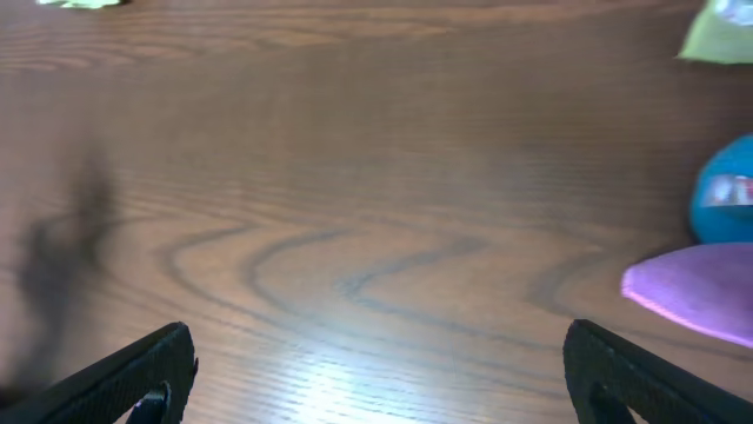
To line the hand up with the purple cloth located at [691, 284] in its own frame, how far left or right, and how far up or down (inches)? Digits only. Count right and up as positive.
(+7.2, -2.3)
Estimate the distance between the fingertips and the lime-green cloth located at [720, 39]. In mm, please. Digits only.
305
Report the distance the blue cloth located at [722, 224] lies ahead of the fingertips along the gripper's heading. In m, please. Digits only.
0.135
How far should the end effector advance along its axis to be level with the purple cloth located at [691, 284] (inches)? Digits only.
4.4
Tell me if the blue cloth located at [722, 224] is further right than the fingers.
yep
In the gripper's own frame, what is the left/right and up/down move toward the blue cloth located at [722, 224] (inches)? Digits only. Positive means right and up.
(+8.3, -1.3)
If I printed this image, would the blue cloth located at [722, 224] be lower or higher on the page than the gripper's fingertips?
higher
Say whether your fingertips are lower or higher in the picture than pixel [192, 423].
higher
